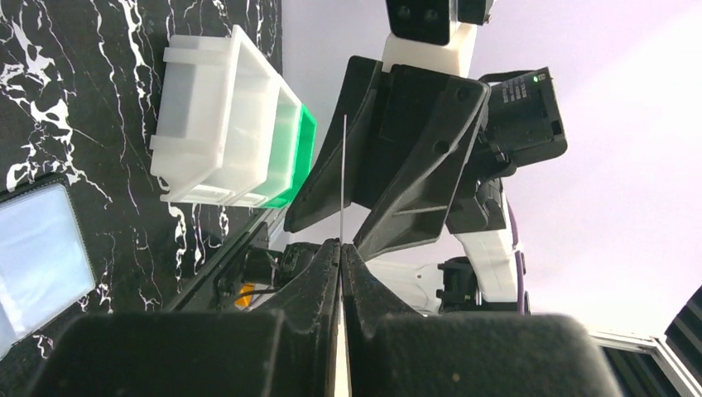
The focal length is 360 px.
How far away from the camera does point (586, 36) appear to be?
2.037ft

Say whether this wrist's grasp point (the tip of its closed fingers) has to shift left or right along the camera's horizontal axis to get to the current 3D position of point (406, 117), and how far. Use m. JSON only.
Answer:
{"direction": "right", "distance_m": 0.042}

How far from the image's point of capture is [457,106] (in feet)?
0.659

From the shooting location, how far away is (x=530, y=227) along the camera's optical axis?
77.5 cm

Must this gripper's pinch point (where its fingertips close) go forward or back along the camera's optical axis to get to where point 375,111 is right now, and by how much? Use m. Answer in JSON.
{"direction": "forward", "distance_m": 0.090}

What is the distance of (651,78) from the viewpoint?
627 mm

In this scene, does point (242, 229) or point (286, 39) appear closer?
point (242, 229)

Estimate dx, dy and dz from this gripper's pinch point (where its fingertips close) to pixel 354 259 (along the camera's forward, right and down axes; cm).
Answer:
(-3.6, 0.6, 0.0)

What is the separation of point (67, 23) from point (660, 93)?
858 mm

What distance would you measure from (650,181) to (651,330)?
0.398m

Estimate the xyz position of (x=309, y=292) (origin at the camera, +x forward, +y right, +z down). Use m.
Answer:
(0.087, -0.009, 0.022)

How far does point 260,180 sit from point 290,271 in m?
0.197

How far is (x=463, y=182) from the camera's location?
323mm

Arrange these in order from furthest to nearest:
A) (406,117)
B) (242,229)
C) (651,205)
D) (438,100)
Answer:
(651,205) → (242,229) → (406,117) → (438,100)

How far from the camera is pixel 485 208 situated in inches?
13.00

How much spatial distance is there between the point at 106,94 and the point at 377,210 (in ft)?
0.858

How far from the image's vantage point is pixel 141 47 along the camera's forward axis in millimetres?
328

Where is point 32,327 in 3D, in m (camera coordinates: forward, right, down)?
(0.251, -0.222, 0.090)

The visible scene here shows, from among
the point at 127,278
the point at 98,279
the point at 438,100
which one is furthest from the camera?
the point at 127,278

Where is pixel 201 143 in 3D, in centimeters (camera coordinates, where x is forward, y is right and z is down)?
(34.4, -13.8, -5.7)

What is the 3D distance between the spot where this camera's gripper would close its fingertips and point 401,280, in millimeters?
424

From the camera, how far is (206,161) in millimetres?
343

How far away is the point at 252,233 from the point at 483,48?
0.545 metres

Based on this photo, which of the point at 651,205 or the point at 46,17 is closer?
the point at 46,17

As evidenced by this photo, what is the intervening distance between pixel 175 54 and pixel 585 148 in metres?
0.724

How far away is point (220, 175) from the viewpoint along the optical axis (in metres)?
0.456

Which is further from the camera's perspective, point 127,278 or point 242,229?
point 242,229
